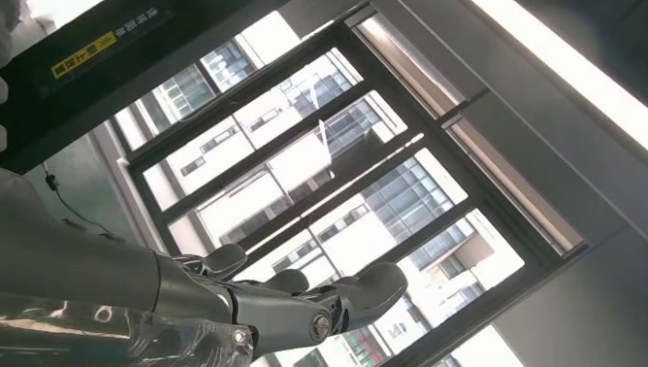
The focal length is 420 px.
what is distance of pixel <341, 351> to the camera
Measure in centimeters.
290.5 centimeters
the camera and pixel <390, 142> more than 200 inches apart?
no
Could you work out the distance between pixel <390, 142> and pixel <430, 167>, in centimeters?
35.1 centimeters
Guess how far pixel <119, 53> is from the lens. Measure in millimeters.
502 millimeters
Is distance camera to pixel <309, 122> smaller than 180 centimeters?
no
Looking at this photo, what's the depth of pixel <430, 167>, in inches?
124.6 inches
